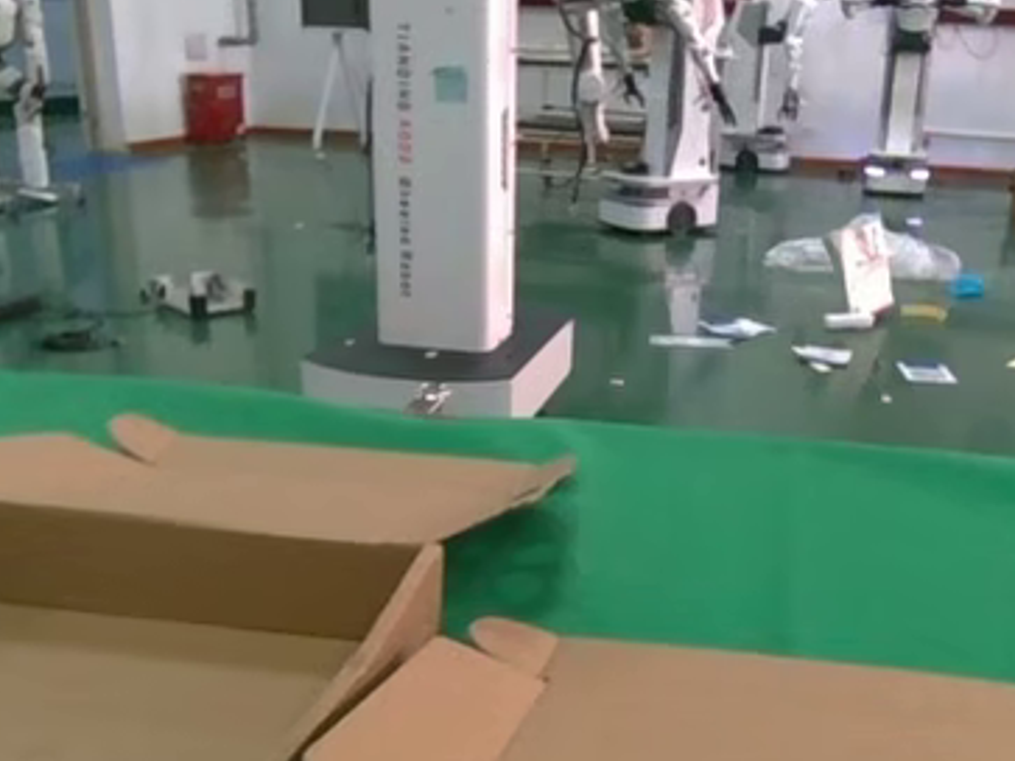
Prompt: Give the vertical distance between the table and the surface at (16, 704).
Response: ~0.0 centimetres

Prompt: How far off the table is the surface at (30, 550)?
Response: ~2.8 centimetres

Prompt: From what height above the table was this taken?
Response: ~26.4 centimetres

